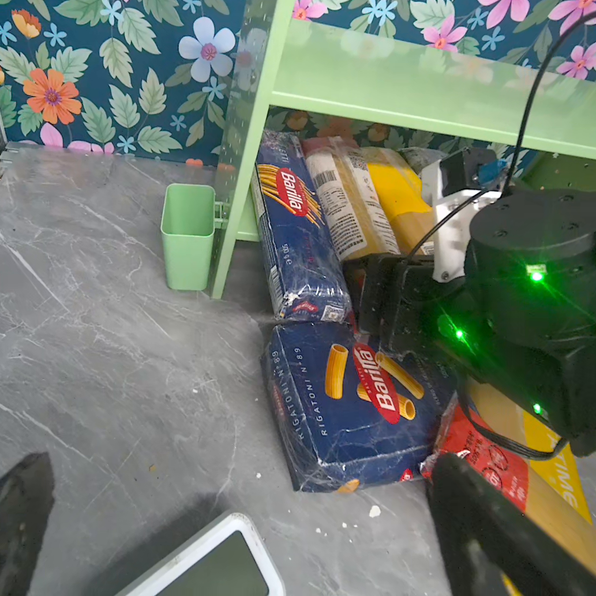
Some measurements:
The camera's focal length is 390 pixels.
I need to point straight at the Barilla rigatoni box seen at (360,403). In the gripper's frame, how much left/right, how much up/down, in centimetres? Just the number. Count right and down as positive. [12.1, 21.1]
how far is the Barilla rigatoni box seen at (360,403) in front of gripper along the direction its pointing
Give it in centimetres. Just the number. 22.2
